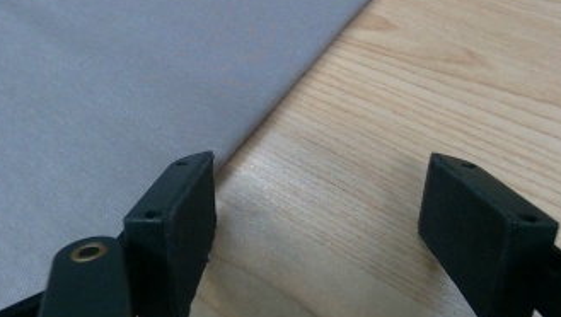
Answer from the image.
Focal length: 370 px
The z-distance from the camera to point 55,212 is 0.10 meters.
The z-distance from the camera to point 127,69 is 0.13 meters.
The z-distance from the camera to point 36,57 is 0.13 meters.
The z-distance from the camera to point 379,273 is 0.10 meters.
The z-distance from the camera to point 285,19 is 0.15 meters.
The z-distance from the camera to point 546,222 is 0.06 meters.
